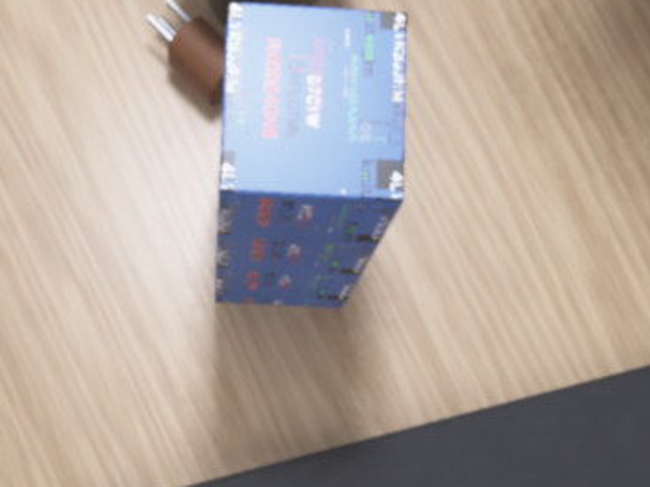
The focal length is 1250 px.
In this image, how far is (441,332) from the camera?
613 mm

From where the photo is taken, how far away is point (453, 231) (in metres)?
0.626

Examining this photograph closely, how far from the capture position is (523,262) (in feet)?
2.053

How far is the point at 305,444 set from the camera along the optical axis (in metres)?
0.594
